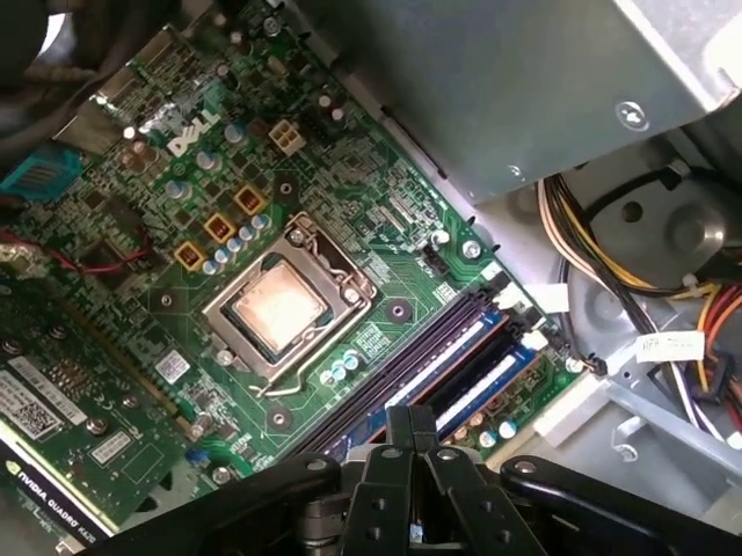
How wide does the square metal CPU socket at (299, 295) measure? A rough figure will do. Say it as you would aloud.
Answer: Seven centimetres
